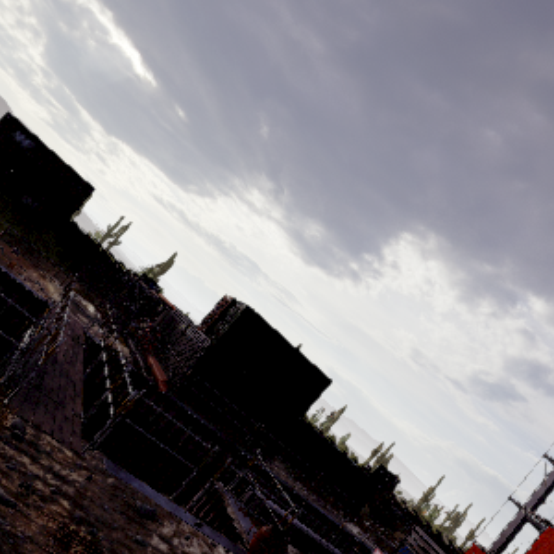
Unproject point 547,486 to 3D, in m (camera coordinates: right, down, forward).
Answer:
(19.72, 15.28, 39.82)

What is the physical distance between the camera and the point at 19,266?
25603 millimetres

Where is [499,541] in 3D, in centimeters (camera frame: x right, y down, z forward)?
(1617, 1924, 3925)

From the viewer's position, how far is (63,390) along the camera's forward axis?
1272 centimetres

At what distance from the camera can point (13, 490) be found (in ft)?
23.2

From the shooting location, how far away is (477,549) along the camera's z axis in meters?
37.9

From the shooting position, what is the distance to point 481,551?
123 feet

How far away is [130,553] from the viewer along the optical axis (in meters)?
7.72

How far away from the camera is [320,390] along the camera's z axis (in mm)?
30405

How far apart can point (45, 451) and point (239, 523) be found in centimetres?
609

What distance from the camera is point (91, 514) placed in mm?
8006

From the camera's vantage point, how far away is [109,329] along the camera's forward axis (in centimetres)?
2736

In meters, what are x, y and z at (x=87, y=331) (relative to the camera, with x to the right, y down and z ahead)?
(-7.03, 2.23, 22.63)
